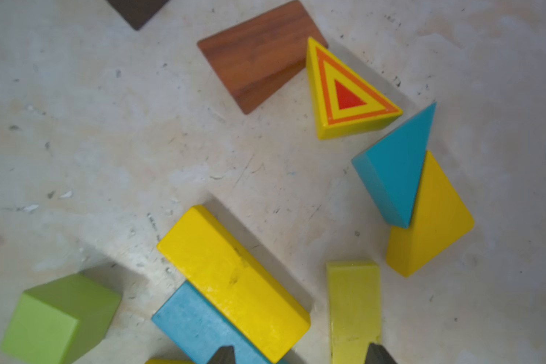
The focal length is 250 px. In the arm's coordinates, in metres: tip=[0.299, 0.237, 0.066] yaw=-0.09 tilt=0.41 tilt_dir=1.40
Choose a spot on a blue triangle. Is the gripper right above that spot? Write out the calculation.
Blue triangle: at (389, 165)
Where the gripper would land: (301, 298)
Error right in the picture ≈ 0.041 m
Error up in the picture ≈ 0.070 m
Picture right, in the arm's axes = (cos(yaw), sin(yaw)) = (cos(-0.09), sin(-0.09)) = (0.996, -0.090)
Picture up, in the arm's axes = (-sin(yaw), cos(yaw)) = (0.090, 0.996)
Move = error right × picture right + error up × picture up = 0.041 × (0.996, -0.090) + 0.070 × (0.090, 0.996) = (0.047, 0.066) m
Target = tip + move = (0.299, 0.237) + (0.047, 0.066) = (0.346, 0.303) m
Distance to move = √(0.047² + 0.066²) = 0.081 m
Lined up (within 0.02 m)? 0.081 ≥ 0.02, so no
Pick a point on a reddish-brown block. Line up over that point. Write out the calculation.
Reddish-brown block: at (255, 53)
Where the gripper would land: (301, 298)
Error right in the picture ≈ -0.024 m
Error up in the picture ≈ 0.120 m
Picture right, in the arm's axes = (cos(yaw), sin(yaw)) = (cos(-0.09), sin(-0.09)) = (0.996, -0.090)
Picture up, in the arm's axes = (-sin(yaw), cos(yaw)) = (0.090, 0.996)
Move = error right × picture right + error up × picture up = -0.024 × (0.996, -0.090) + 0.120 × (0.090, 0.996) = (-0.013, 0.122) m
Target = tip + move = (0.299, 0.237) + (-0.013, 0.122) = (0.286, 0.359) m
Distance to move = √((-0.013)² + 0.122²) = 0.123 m
Lined up already (within 0.02 m)? 0.123 ≥ 0.02, so no
